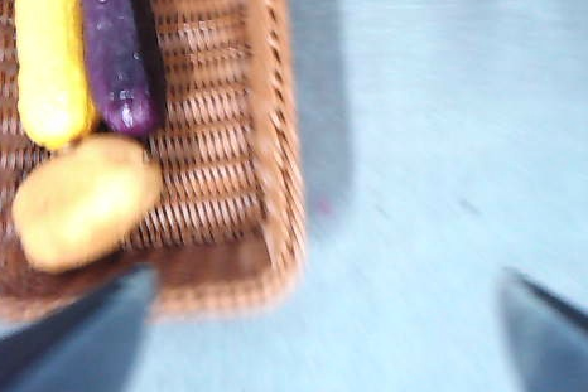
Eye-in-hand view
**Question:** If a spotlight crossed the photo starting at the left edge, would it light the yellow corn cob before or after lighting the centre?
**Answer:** before

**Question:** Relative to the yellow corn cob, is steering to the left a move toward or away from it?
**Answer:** toward

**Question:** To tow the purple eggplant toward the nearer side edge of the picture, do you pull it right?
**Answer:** no

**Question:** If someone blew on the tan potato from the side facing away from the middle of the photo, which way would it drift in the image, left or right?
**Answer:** right

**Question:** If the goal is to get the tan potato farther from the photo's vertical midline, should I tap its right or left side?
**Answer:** right

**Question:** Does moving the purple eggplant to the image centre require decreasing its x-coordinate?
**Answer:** no

